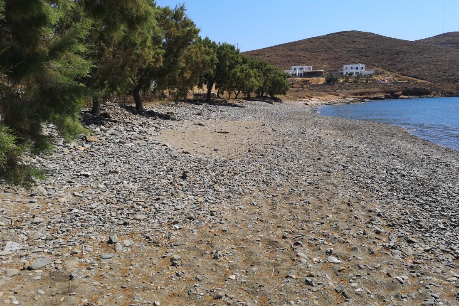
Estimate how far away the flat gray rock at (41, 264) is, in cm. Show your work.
Endpoints: (27, 268), (51, 258)
Physical span: about 42.6 cm
Span in pixels = sqrt((51 - 27)^2 + (268 - 258)^2) = 26 px
Focal length: about 360 px
Distance = focal length * physical span / span in pixels = 360 * 42.6 / 26 = 589.8 cm
